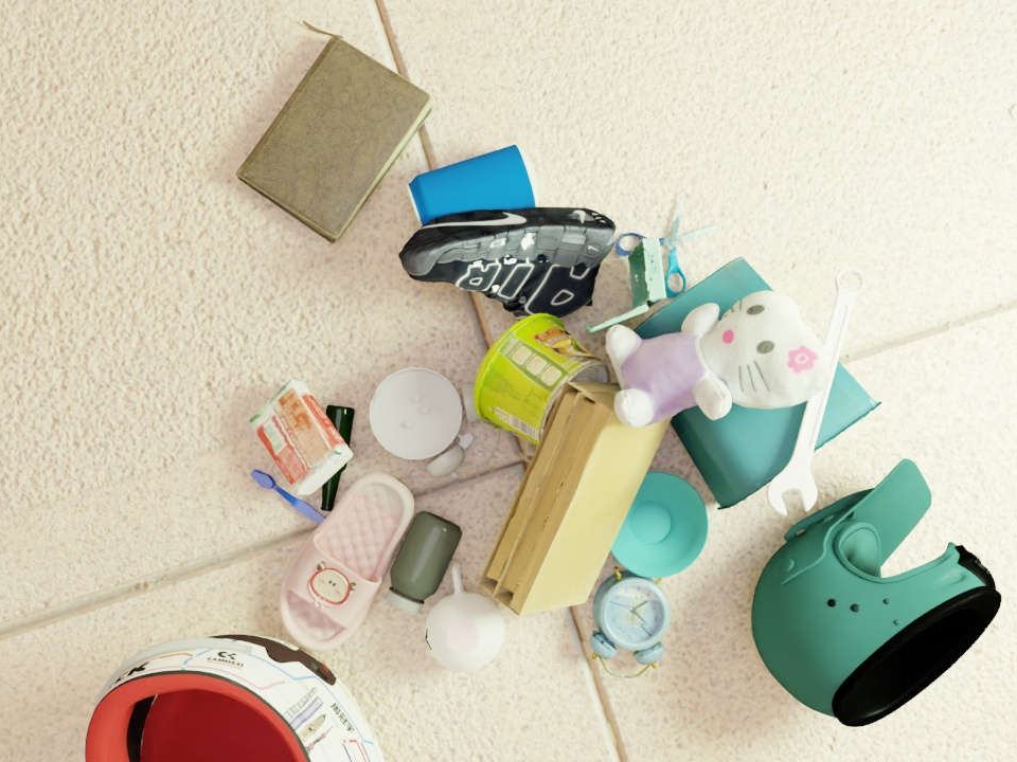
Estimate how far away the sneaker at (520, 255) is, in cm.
111.4
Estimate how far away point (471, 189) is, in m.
1.103
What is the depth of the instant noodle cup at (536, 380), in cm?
108.6
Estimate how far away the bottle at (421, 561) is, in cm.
111.8
